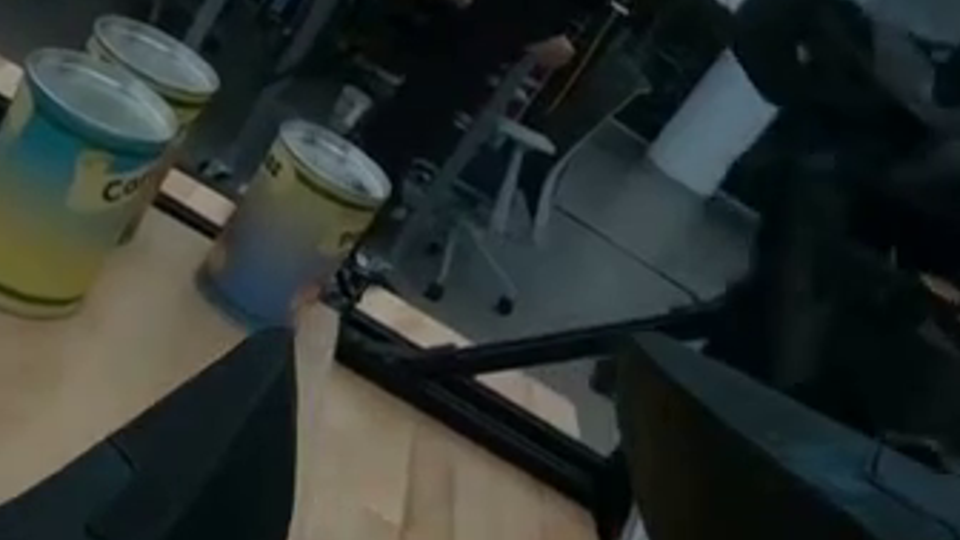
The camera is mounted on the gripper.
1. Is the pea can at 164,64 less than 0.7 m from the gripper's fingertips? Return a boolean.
true
